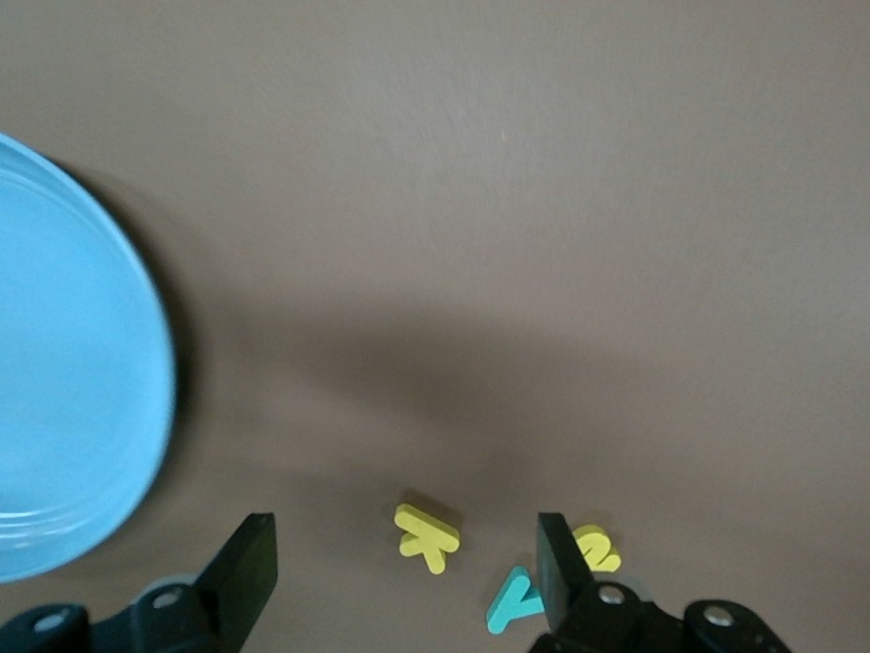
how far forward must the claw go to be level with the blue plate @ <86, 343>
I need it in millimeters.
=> 74 millimeters.
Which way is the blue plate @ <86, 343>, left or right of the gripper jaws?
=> Confirmed: left.
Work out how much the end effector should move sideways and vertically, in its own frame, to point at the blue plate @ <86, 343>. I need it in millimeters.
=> Shift 148 millimeters left and 51 millimeters up.
